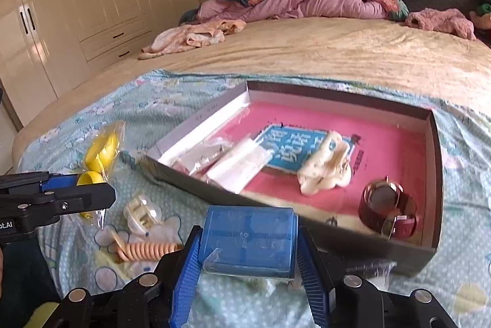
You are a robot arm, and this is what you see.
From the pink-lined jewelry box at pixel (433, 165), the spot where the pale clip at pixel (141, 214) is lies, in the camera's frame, 299 millimeters left, 47 millimeters down and 13 millimeters forward.
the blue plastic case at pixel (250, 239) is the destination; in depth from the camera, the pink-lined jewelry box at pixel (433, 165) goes closer
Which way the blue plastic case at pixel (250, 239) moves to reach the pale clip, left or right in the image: left.
